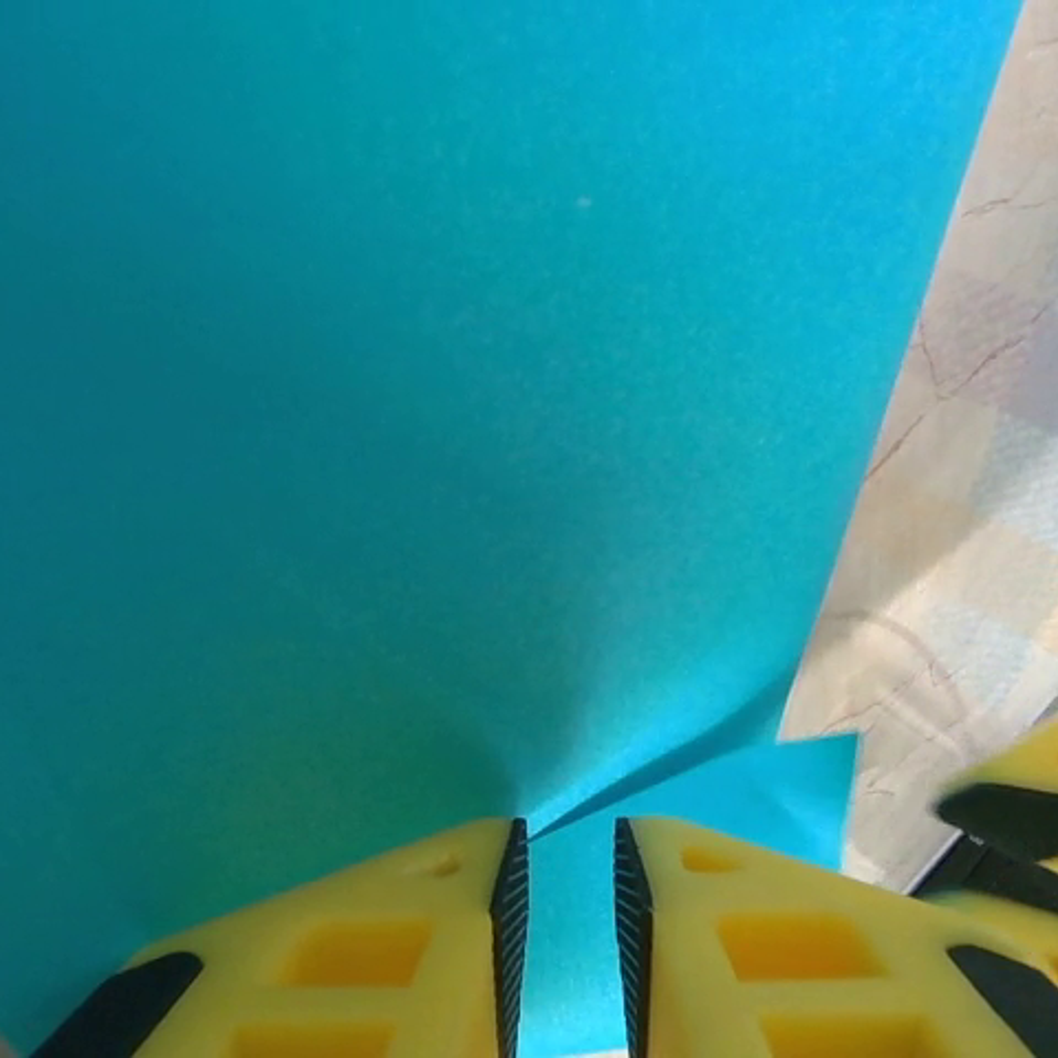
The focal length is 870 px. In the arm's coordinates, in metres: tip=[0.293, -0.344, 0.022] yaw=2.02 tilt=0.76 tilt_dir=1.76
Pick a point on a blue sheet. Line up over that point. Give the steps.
Blue sheet: at (380, 384)
Where the gripper would land: (533, 826)
Error right in the image ≈ -0.012 m
Error up in the image ≈ 0.058 m
Image right, in the arm's axes = (cos(yaw), sin(yaw)) = (cos(2.02), sin(2.02)) = (-0.434, 0.901)
Image up, in the arm's axes = (-sin(yaw), cos(yaw)) = (-0.901, -0.434)
Move = error right × image right + error up × image up = -0.012 × (-0.434, 0.901) + 0.058 × (-0.901, -0.434) = (-0.047, -0.036) m
Target = tip + move = (0.293, -0.344) + (-0.047, -0.036) = (0.246, -0.380) m
Length of the move = √((-0.047)² + (-0.036)²) = 0.059 m
Lined up before moving (within 0.02 m)? 0.059 ≥ 0.02, so no
